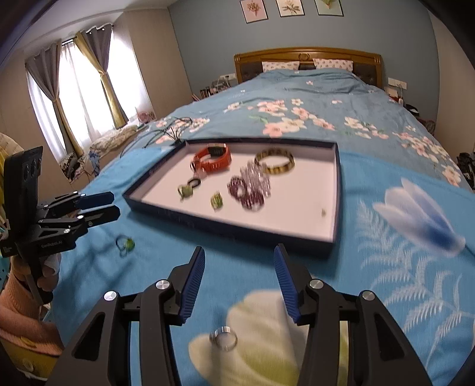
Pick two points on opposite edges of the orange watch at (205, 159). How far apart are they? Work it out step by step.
Real span ~ 7.0 cm
Edge pixels: (190, 164), (230, 152)
Span in the image = sqrt((230 - 190)**2 + (164 - 152)**2) = 42 px
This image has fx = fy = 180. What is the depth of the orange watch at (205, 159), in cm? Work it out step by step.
Depth = focal length * real span / span in the image = 180 * 7.0 / 42 = 30.0 cm
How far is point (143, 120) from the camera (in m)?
2.148
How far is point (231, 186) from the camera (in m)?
0.245
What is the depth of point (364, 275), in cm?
12.6
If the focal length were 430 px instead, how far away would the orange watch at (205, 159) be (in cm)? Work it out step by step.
Depth = focal length * real span / span in the image = 430 * 7.0 / 42 = 71.7 cm
